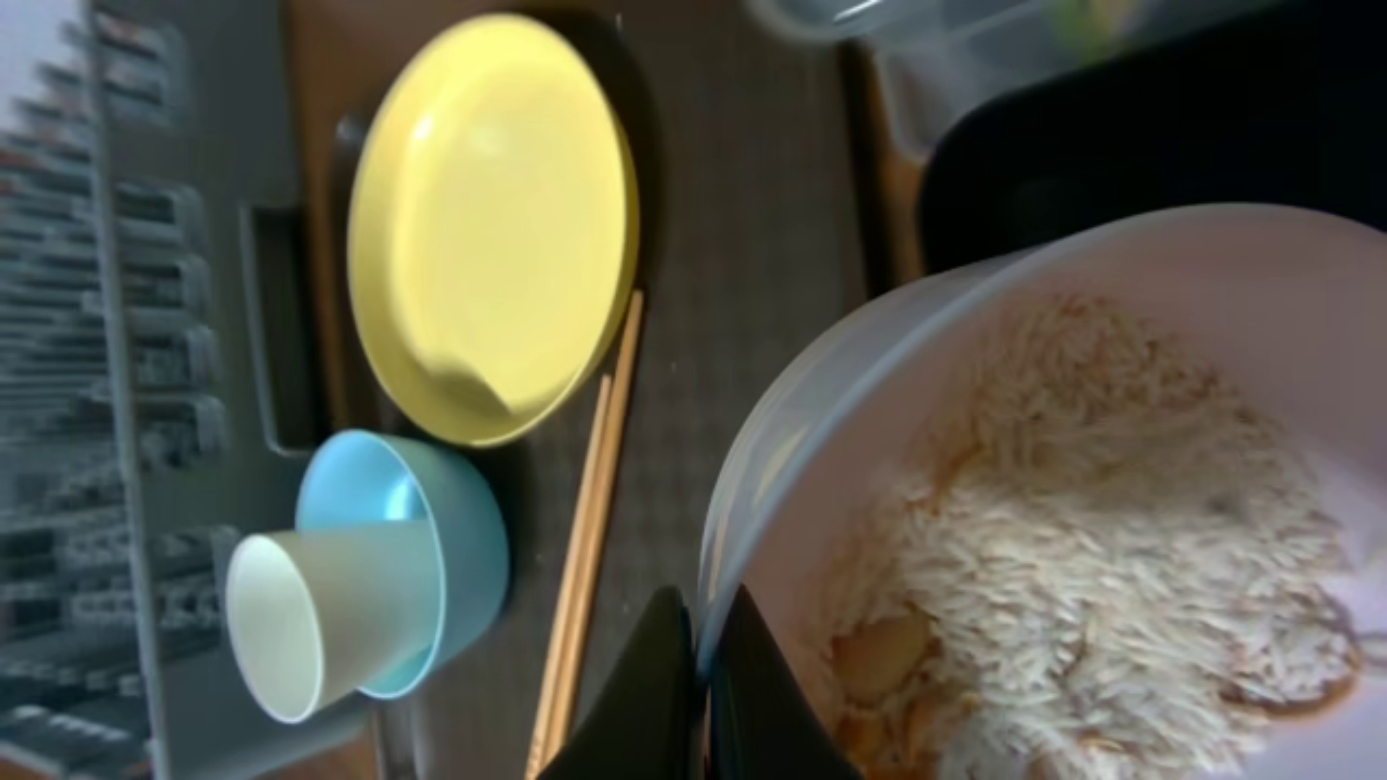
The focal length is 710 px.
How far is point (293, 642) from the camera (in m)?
0.291
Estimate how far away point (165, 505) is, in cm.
35.1
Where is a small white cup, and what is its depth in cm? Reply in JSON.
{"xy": [334, 592], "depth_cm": 27.6}
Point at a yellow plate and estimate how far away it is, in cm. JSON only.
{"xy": [493, 193], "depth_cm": 31.5}
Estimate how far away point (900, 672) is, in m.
0.126
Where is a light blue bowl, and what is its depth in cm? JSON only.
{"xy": [382, 477], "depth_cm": 35.2}
